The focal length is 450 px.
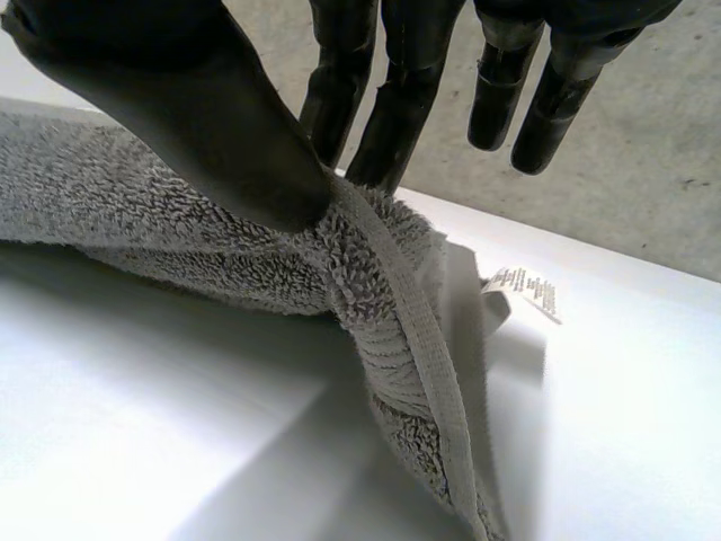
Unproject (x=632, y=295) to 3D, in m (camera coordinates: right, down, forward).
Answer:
(0.308, 0.032, 0.492)

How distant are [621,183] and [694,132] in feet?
0.30

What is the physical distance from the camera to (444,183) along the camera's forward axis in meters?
0.68

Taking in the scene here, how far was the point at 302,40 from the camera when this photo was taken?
2.352ft

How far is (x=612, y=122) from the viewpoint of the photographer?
21.97 inches

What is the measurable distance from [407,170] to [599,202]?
0.28 metres

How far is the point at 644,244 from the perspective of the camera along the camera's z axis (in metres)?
0.58

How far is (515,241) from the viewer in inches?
22.80

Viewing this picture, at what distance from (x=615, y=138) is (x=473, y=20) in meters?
0.24

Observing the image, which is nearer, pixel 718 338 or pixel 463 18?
pixel 718 338

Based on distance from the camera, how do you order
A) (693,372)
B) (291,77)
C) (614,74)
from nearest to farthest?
(693,372)
(614,74)
(291,77)

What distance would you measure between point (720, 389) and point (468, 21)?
0.52 m

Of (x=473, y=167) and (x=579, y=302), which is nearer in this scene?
(x=579, y=302)

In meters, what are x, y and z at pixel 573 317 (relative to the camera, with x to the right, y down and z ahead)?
(0.217, 0.050, 0.441)

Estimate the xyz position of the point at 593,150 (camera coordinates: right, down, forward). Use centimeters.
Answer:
(30.9, -15.2, 57.6)

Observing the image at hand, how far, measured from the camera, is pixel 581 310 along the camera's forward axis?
453mm

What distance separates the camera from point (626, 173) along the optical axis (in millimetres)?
566

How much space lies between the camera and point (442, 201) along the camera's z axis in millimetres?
672

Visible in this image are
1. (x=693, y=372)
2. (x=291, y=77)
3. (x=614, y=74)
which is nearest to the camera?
(x=693, y=372)

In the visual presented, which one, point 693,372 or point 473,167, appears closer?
point 693,372

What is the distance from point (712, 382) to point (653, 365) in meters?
0.05

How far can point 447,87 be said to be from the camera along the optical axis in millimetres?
636

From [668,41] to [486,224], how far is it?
0.965ft
